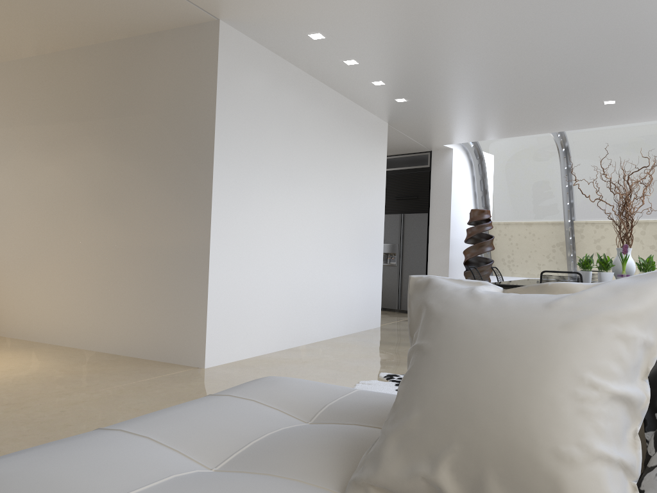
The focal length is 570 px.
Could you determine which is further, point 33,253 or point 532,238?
point 532,238

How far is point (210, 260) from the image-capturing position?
185 inches

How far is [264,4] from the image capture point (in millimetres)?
4435

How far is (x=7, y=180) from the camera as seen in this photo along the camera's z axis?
5.97m

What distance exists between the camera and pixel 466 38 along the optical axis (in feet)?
16.2

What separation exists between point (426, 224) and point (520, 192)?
1.76 metres

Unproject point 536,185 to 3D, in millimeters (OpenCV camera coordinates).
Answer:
(3603, -1060, 9847)

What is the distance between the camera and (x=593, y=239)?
9.37m

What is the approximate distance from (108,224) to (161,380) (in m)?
1.80

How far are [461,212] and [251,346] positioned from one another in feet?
19.2

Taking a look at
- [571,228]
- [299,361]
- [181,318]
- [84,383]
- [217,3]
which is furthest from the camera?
[571,228]

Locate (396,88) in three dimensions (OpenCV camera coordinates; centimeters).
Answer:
(77, -179, 645)

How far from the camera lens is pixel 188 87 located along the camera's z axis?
4.88 metres

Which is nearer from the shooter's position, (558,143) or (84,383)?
(84,383)

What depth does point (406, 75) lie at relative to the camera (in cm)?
599

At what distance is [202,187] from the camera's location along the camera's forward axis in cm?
477

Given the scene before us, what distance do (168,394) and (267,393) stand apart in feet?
6.99

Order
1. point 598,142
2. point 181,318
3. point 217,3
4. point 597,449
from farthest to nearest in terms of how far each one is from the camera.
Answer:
point 598,142, point 181,318, point 217,3, point 597,449

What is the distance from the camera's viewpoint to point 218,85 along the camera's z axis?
15.6ft

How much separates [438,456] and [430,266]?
358 inches

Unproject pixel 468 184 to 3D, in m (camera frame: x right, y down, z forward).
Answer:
(2.51, -1.11, 10.18)

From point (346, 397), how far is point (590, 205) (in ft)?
28.3

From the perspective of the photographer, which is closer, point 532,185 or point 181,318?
point 181,318
